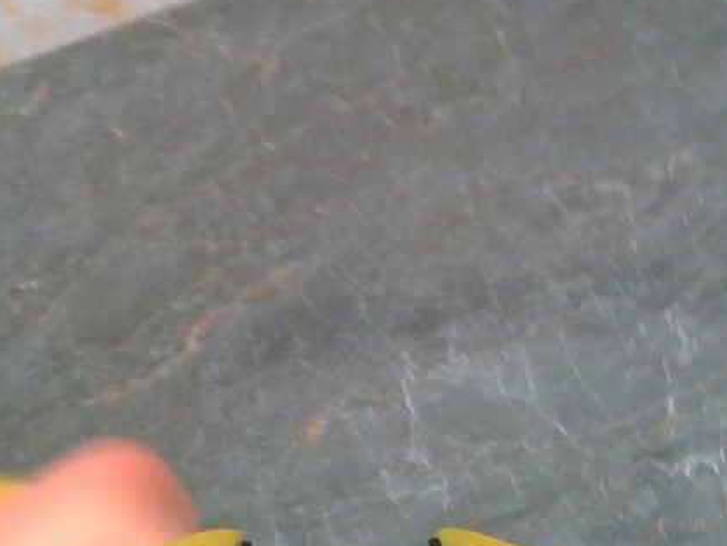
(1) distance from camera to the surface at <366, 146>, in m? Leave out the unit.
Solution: 0.447
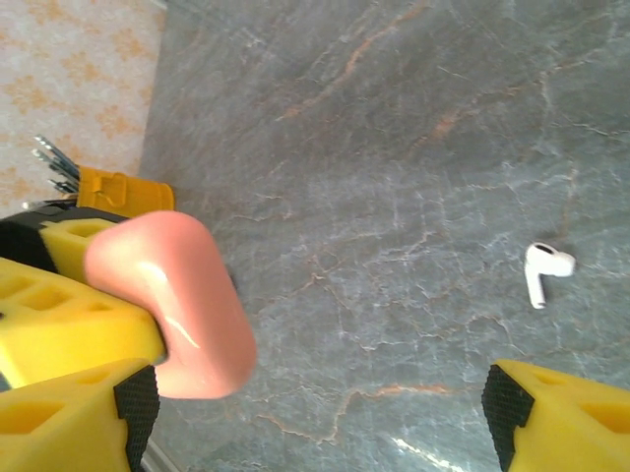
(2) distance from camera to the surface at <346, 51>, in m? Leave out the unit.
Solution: 0.329
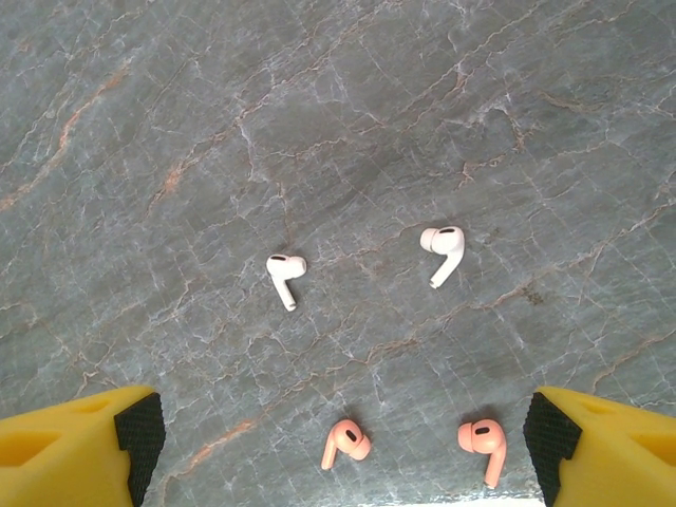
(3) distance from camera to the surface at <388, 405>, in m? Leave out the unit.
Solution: 0.223
